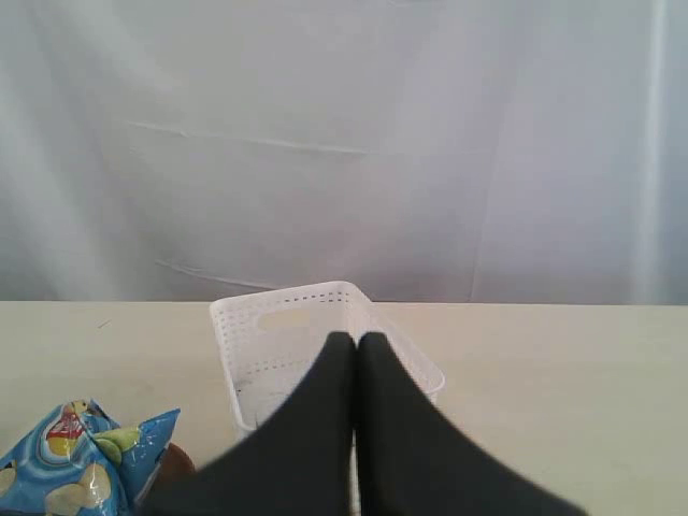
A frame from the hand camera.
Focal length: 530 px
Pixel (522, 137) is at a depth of 0.654 m.
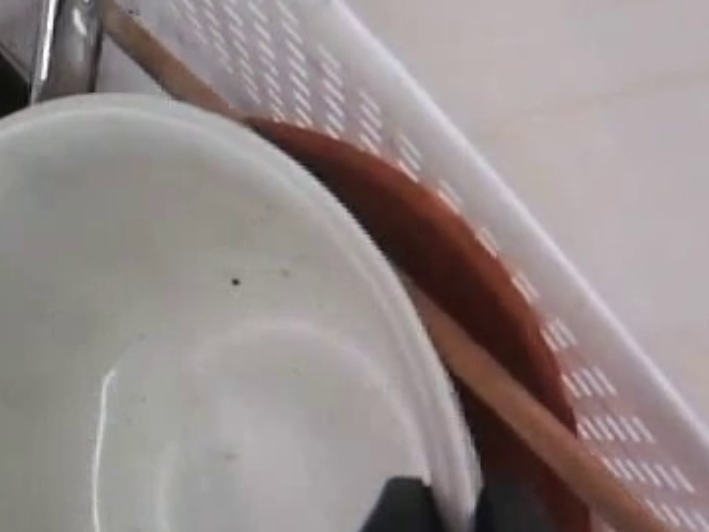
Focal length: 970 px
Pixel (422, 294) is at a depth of 0.171 m.
